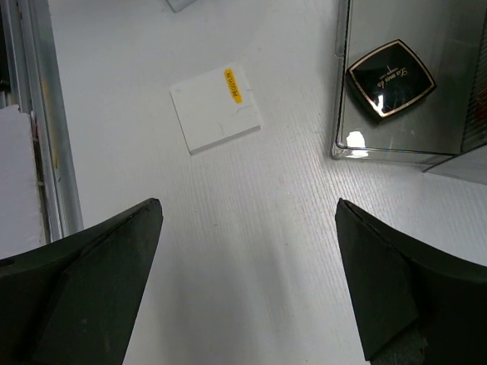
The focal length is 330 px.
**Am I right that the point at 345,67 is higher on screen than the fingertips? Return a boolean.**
true

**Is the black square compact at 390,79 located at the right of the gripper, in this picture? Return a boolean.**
true

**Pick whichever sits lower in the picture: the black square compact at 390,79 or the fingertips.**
the fingertips

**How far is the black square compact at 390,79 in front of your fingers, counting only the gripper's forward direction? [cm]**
18.4 cm

